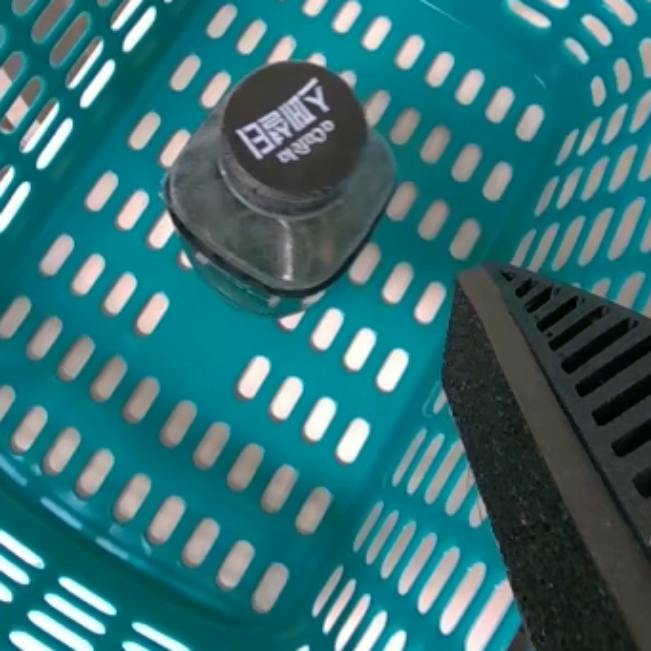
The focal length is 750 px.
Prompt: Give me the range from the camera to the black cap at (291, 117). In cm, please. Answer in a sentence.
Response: Relative to the camera, the black cap at (291, 117) sits at a depth of 19.8 cm.

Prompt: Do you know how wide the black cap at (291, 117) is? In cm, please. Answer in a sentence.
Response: Side to side, the width of the black cap at (291, 117) is about 3.8 cm.

